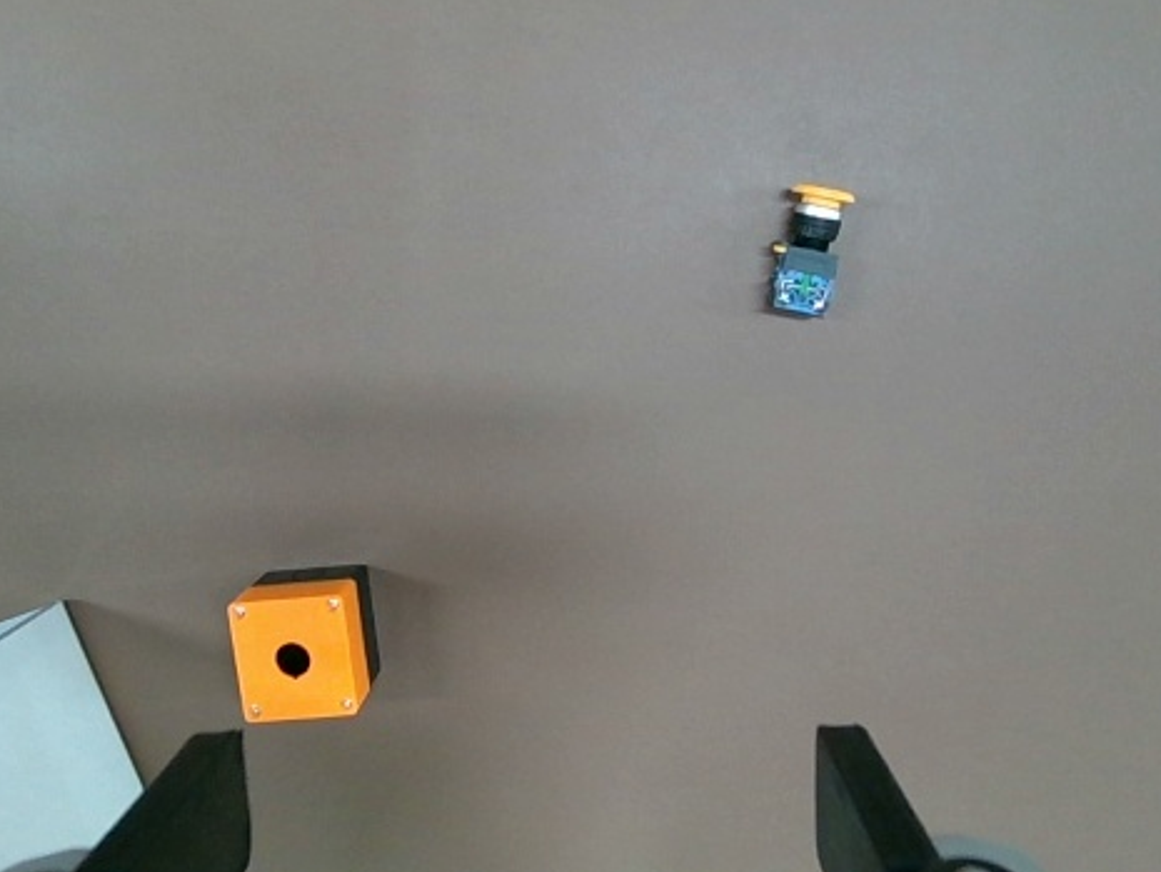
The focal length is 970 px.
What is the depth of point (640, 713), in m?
0.65
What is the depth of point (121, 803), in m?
0.64
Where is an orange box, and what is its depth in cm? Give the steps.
Location: (303, 633)
Edges: (298, 572), (309, 719)
Size in the image = sqrt((309 - 298)^2 + (719 - 572)^2) = 147 px
Actual size: about 9.1 cm
Depth = focal length * actual size / size in the image = 970 * 9.1 / 147 = 60.0 cm
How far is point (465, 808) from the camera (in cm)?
66.8
